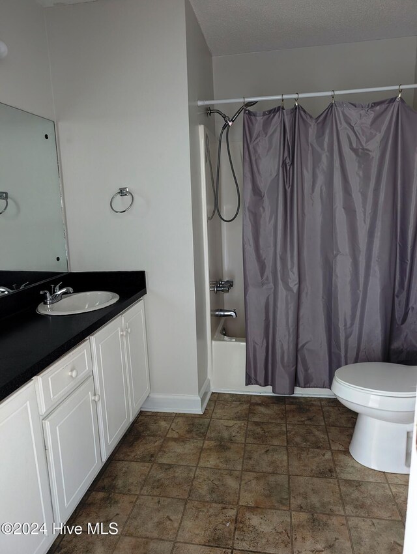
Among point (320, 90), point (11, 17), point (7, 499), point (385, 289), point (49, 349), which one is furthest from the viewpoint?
point (320, 90)

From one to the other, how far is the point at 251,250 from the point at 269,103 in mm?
1194

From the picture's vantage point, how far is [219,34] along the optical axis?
277cm

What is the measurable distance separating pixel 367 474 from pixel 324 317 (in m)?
0.90

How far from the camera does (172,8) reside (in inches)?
89.7

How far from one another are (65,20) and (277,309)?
6.68 ft

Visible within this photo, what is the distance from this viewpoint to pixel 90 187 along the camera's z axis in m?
2.51

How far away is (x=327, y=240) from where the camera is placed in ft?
8.48

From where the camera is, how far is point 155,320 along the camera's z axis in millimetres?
2611

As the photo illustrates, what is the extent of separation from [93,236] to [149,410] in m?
1.13

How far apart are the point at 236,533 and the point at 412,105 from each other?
286cm

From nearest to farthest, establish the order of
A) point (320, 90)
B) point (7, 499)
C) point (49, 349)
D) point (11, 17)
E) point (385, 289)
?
point (7, 499) < point (49, 349) < point (11, 17) < point (385, 289) < point (320, 90)

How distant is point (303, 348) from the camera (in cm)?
270

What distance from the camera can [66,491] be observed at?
164 cm

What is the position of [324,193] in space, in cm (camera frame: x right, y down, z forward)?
(68, -49, 254)

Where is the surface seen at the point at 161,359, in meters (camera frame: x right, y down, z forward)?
(-0.29, 0.51, 2.65)

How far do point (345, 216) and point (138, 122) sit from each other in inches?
50.8

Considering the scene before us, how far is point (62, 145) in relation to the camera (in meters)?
2.50

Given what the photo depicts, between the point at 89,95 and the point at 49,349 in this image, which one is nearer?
the point at 49,349

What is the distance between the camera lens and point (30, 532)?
1401 millimetres

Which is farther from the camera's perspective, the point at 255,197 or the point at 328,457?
the point at 255,197

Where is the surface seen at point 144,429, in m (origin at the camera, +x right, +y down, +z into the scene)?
(-0.37, 0.89, 2.50)
